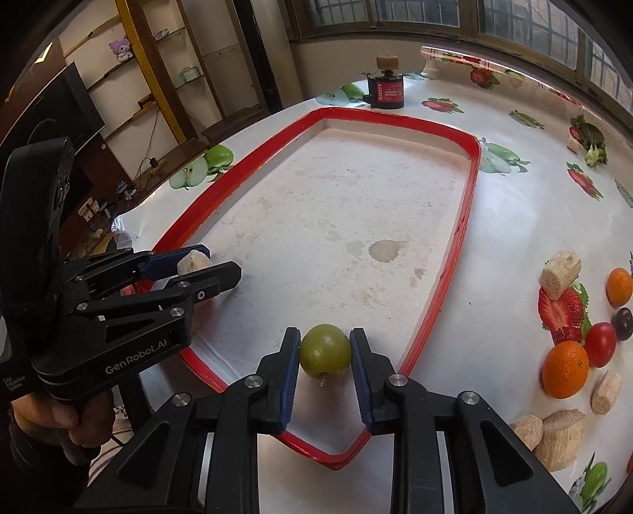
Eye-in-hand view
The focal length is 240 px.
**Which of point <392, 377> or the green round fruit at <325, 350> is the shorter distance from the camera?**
point <392, 377>

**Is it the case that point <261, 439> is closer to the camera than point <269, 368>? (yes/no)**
No

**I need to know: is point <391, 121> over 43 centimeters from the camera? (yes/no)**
No

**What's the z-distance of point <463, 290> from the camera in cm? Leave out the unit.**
14

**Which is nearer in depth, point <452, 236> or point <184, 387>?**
point <184, 387>

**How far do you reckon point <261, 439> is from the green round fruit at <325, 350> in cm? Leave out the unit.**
7

